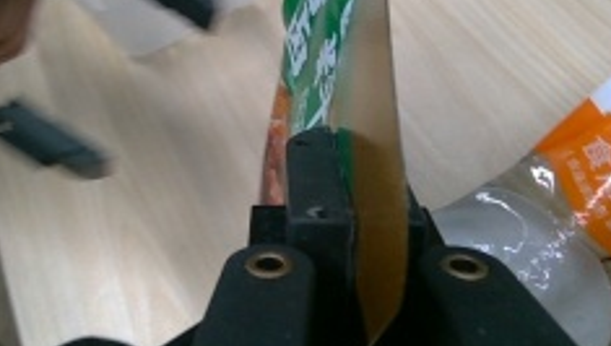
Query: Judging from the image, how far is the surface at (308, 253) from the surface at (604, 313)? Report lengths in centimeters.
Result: Around 16.6 centimetres
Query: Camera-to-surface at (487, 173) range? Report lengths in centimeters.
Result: Around 28.4 centimetres
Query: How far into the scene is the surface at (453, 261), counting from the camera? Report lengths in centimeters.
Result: Around 7.4 centimetres
